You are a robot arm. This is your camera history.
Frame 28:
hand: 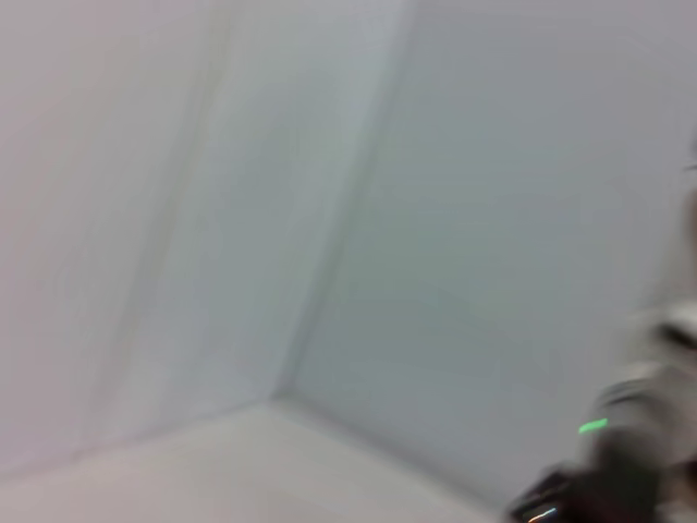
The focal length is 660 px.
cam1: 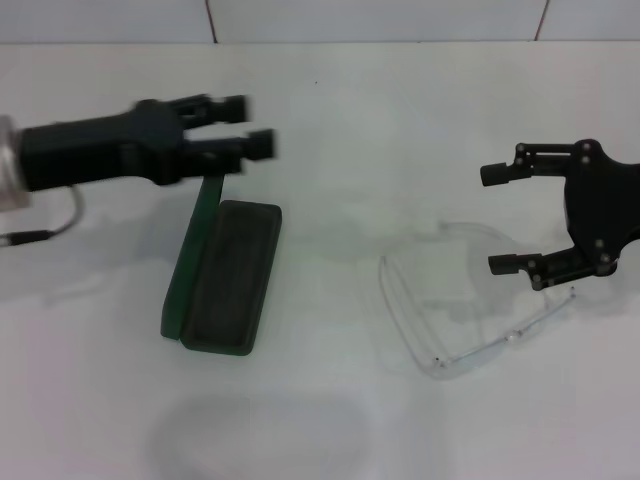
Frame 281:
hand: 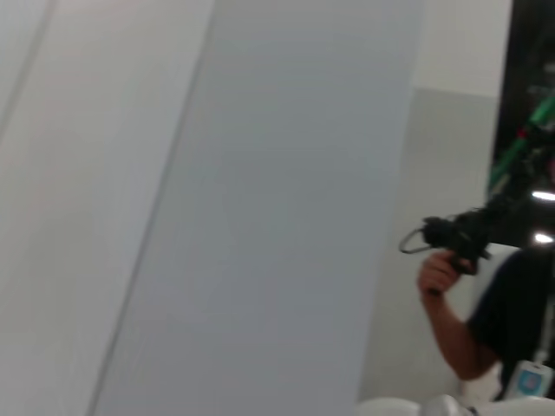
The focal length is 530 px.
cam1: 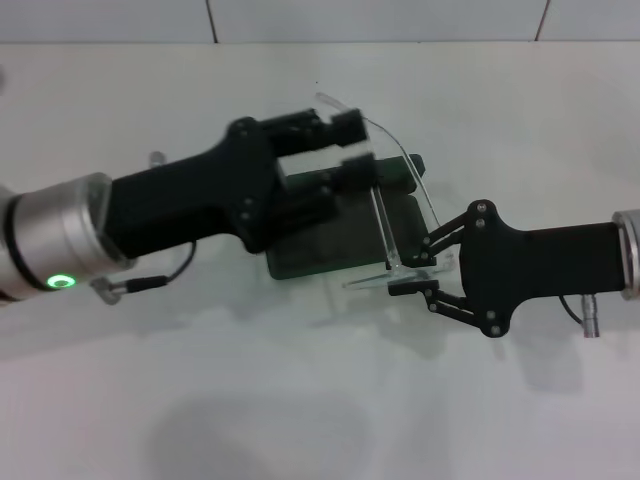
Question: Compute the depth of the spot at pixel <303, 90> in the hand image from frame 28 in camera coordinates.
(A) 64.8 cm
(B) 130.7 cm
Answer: A

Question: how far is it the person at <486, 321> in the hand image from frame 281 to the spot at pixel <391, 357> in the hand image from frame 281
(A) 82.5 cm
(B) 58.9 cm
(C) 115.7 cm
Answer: B

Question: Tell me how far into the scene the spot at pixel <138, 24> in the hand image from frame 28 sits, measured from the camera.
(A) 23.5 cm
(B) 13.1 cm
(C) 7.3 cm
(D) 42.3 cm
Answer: D

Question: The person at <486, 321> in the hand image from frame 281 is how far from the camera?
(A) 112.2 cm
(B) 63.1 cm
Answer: A

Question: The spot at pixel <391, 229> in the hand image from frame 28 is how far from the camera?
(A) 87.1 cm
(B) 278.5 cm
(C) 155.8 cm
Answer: A

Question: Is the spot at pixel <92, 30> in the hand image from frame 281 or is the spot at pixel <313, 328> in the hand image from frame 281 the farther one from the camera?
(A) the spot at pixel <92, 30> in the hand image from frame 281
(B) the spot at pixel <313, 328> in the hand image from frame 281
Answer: B

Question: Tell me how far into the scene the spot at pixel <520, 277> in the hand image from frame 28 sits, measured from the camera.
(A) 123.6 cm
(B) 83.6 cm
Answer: B

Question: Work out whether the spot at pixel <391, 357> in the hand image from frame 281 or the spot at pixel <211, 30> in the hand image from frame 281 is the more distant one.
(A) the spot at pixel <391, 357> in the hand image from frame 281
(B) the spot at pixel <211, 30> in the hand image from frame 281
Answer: A

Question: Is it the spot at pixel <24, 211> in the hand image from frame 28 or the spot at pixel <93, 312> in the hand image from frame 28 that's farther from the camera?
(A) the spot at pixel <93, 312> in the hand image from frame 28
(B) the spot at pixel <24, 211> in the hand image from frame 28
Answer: A

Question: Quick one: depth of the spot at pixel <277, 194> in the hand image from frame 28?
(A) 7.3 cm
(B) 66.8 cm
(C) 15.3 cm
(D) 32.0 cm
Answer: B

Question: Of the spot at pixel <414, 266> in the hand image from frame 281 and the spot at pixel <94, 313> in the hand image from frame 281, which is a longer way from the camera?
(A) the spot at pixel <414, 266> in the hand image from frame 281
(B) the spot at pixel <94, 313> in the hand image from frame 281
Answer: A

